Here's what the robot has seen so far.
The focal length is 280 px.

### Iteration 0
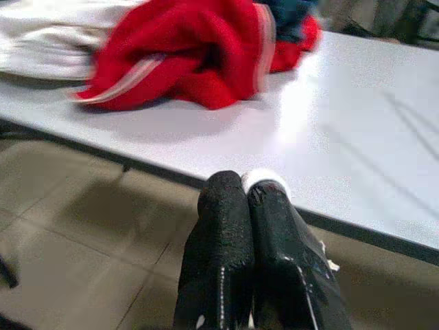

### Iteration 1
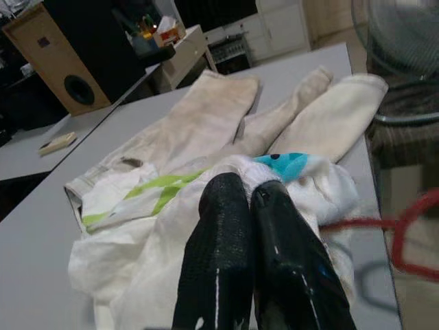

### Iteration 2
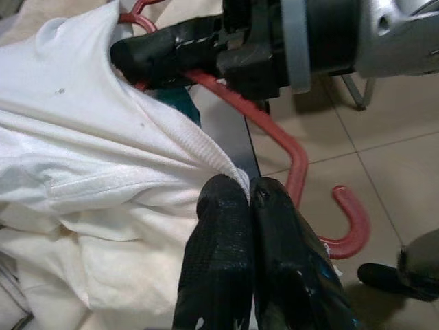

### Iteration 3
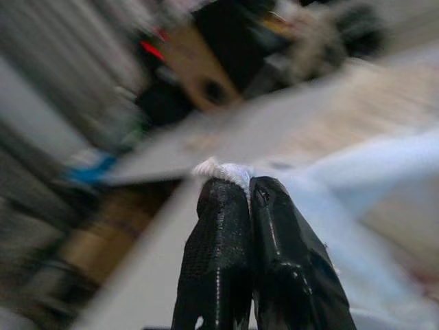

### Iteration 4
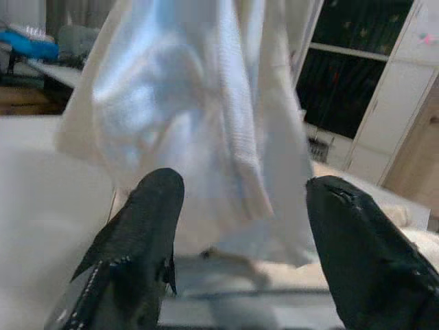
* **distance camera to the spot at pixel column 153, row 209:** 7.0 centimetres
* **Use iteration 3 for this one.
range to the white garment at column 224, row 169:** 9.4 centimetres
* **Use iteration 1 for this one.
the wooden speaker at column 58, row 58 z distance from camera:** 88.2 centimetres
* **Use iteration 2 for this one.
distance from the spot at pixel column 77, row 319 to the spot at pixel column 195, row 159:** 16.9 centimetres
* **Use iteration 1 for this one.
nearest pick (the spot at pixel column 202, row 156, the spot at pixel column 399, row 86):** the spot at pixel column 202, row 156
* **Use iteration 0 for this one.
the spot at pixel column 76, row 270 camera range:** 88.1 centimetres
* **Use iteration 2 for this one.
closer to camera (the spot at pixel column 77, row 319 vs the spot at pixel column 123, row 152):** the spot at pixel column 123, row 152
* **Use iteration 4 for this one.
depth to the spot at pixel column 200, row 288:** 24.8 centimetres
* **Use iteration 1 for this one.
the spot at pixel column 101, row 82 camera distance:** 91.5 centimetres
